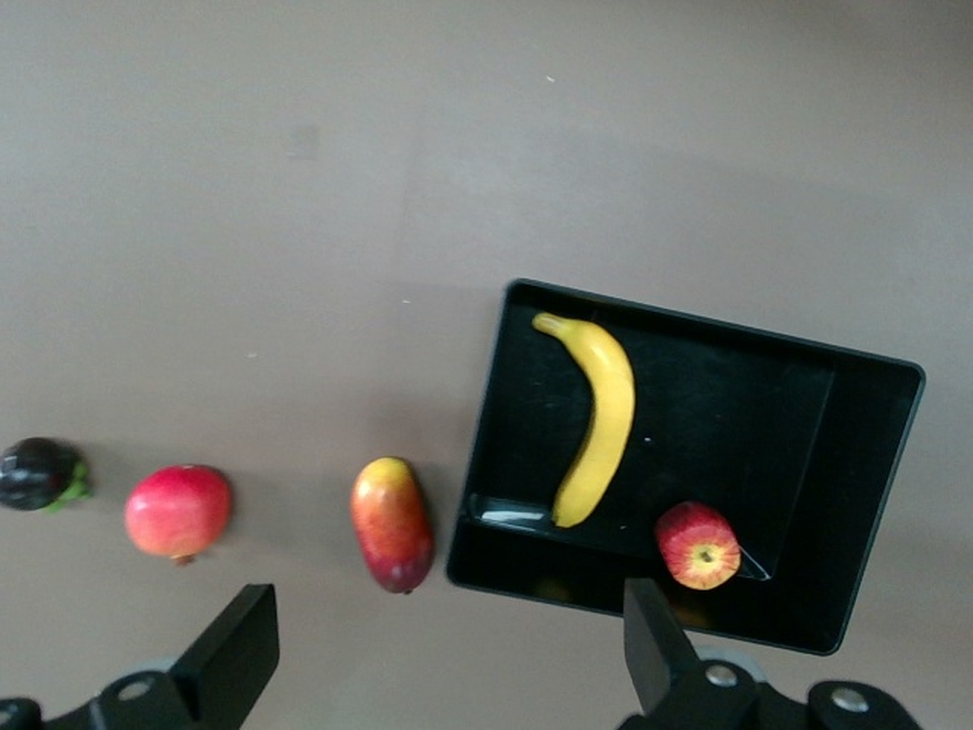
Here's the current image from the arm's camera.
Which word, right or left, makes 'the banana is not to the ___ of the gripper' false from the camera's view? Right
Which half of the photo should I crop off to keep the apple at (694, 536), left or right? Left
